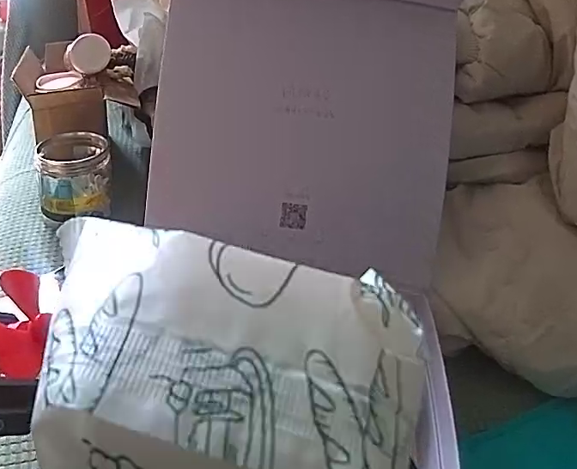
Range to the spot at pixel column 77, row 285 (mm)? Digits only.
96
How much is the distance from the spot at pixel column 231, row 458 to the spot at pixel column 554, row 243 (mm)? Digits only.
382
what depth is the spot at pixel column 355, row 115 at
[mm] Digits only.
388
Please estimate how far the spot at pixel column 77, row 285 lies from the spot at pixel column 11, row 221. [mm] Digits only.
492
Depth estimate for the spot at pixel column 11, row 221, please. [mm] Digits only.
515
